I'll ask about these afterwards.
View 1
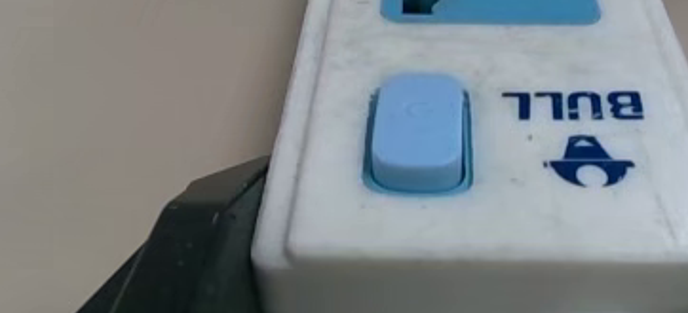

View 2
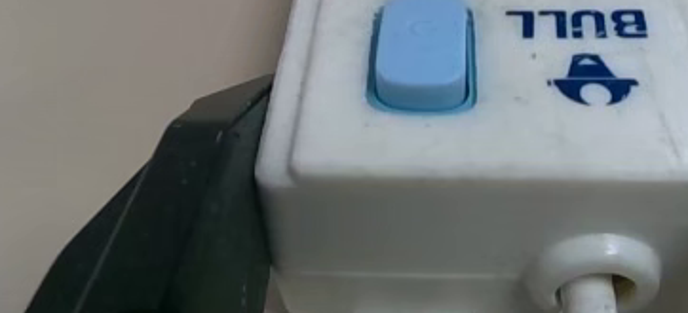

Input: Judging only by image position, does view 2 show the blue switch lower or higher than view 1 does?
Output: higher
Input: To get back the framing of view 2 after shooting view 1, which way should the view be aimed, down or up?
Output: down
